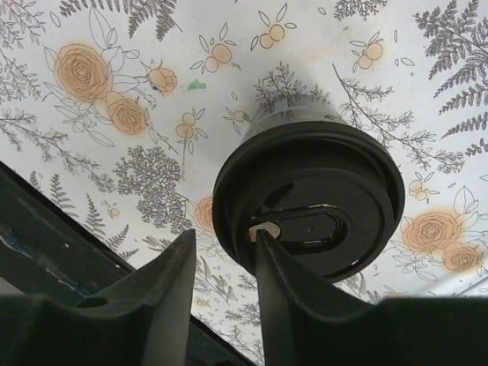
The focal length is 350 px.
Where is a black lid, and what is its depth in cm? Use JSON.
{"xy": [321, 180], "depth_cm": 13.8}
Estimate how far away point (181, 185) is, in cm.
27.9
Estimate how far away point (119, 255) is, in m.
0.327
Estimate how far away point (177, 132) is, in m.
0.255
